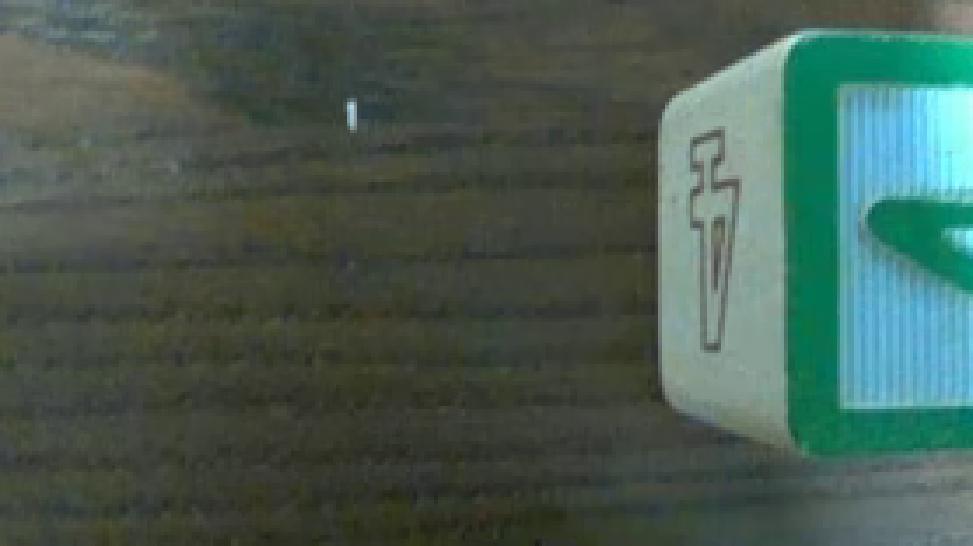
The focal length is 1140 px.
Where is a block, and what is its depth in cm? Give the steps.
Location: (908, 218)
Opposite edges: (910, 36), (910, 449)
Apparent span = 449 - 36 = 413 px
True span ≈ 2.9 cm
Distance from the camera = focal length × true span / apparent span = 1140 × 2.9 / 413 = 8.0 cm
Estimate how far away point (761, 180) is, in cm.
8.1
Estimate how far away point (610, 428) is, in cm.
10.4
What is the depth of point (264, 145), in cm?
9.8
